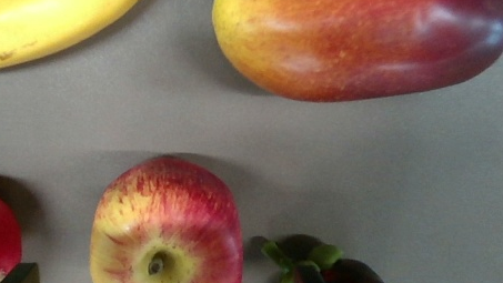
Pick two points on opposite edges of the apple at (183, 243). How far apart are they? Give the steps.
True size ≈ 6.3 cm
Edge pixels: (90, 243), (241, 243)
Size in the image = 241 − 90 = 151 px
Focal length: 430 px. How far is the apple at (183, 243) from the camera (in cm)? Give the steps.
Distance from the camera = focal length × true size / size in the image = 430 × 6.3 / 151 = 17.9 cm
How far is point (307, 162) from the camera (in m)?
0.228
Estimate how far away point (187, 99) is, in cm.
22.4
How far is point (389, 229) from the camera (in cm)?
23.5
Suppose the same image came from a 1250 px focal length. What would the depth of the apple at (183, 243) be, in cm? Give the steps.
Distance from the camera = focal length × true size / size in the image = 1250 × 6.3 / 151 = 52.2 cm
